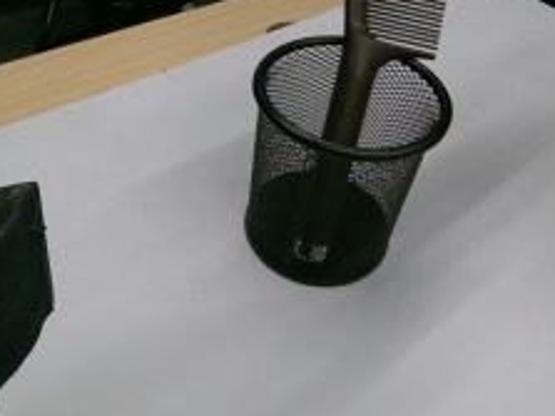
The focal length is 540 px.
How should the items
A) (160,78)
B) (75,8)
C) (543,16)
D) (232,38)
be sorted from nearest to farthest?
(160,78) → (232,38) → (543,16) → (75,8)

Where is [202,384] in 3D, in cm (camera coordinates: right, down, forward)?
(-3.4, 8.0, 24.6)

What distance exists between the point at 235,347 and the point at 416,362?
0.09 meters

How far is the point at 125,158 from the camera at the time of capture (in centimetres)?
34.0

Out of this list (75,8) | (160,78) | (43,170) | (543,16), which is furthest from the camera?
(75,8)

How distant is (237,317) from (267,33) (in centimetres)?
27.2

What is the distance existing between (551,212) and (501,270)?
68mm

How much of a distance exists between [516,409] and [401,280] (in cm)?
8.3

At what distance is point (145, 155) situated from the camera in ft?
1.12

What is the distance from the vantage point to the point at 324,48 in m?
0.27

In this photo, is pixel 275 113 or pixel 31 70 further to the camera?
pixel 31 70

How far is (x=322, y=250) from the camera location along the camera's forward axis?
0.27m

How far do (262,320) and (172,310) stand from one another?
4.5 cm

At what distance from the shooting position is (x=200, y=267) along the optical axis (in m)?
0.29

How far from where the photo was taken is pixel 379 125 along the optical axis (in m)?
0.29

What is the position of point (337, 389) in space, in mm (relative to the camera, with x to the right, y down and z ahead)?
(28, 84, 251)

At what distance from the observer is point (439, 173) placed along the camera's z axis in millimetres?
361

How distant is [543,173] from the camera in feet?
1.22

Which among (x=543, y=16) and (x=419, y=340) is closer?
(x=419, y=340)

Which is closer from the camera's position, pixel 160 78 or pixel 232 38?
pixel 160 78

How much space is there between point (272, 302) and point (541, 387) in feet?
0.45

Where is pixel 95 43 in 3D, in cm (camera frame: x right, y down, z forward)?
(-15.5, -14.0, 45.7)

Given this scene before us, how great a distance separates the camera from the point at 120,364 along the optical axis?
24.7cm
